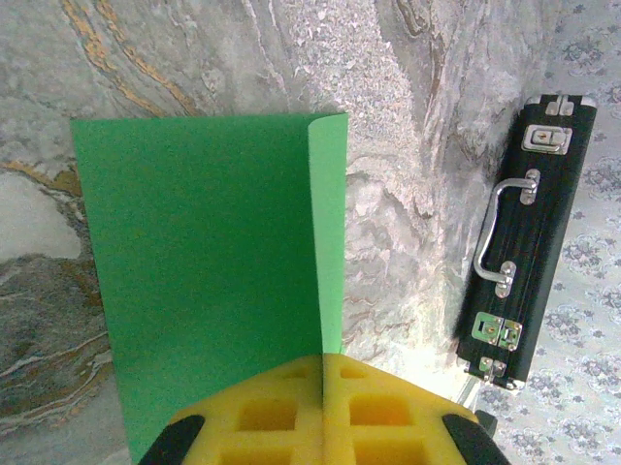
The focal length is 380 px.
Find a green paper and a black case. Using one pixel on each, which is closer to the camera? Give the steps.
Green paper: pixel (216, 213), depth ≈ 7.4 cm
Black case: pixel (499, 325), depth ≈ 36.7 cm
Comparison: 7.4 < 36.7
Answer: green paper
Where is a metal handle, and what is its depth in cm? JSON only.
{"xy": [503, 278], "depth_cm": 36.6}
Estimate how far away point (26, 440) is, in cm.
7.7
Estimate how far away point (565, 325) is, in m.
0.591
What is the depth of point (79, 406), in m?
0.084
